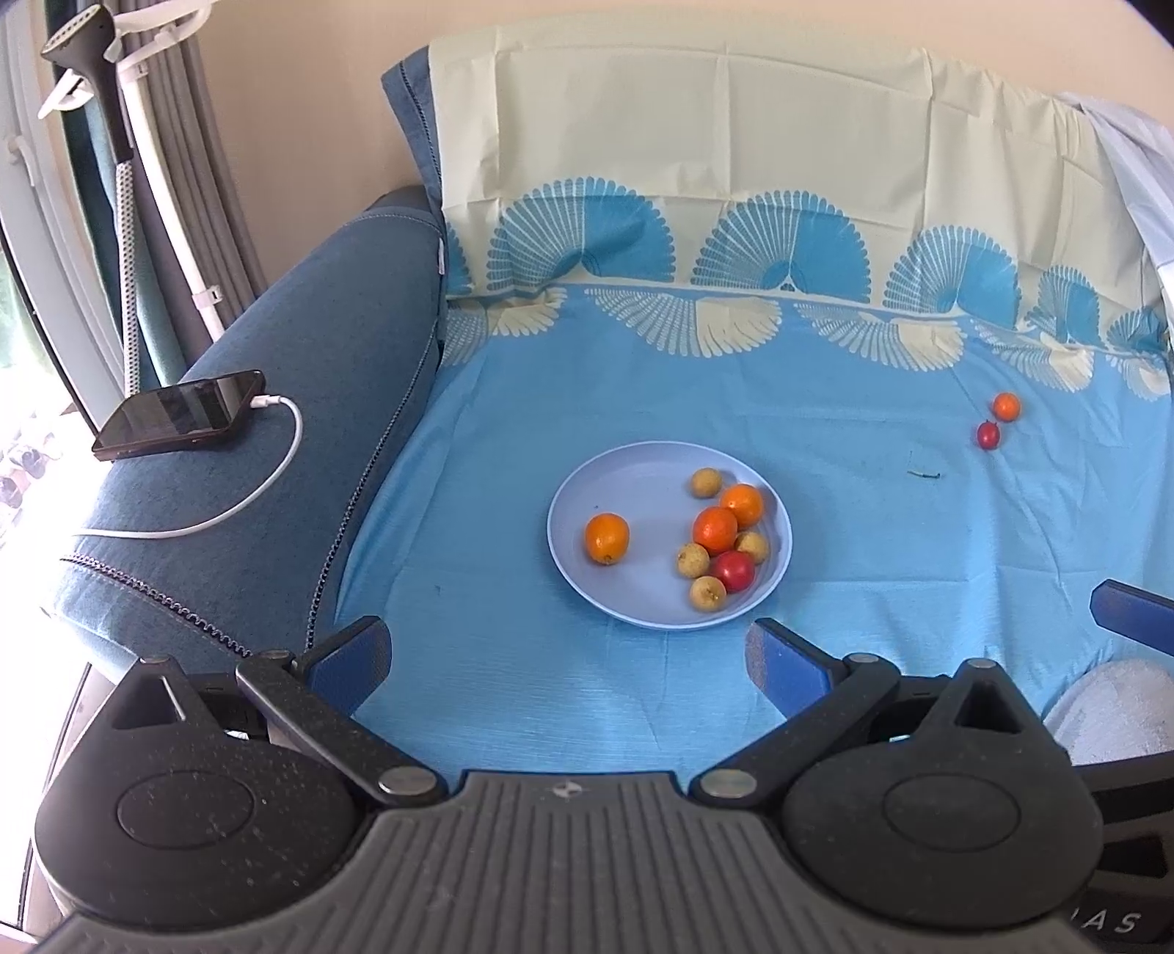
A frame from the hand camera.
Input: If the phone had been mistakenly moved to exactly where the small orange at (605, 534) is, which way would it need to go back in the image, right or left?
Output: left
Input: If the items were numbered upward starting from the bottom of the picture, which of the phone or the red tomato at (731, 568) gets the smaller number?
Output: the red tomato
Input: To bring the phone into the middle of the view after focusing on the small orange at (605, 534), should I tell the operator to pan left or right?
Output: left
